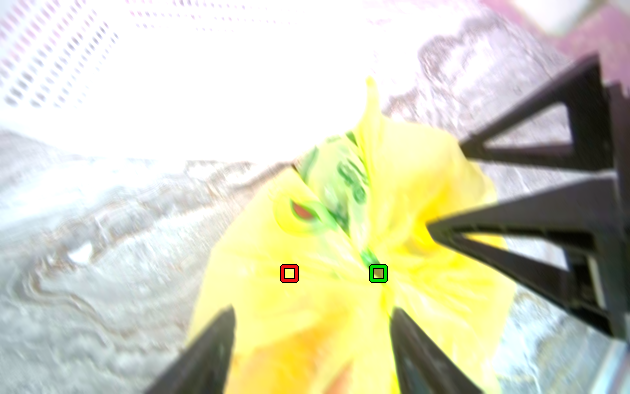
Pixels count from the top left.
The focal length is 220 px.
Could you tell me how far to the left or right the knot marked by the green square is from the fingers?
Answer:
I'd say 44 mm right.
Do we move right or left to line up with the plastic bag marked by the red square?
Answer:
The plastic bag marked by the red square? left.
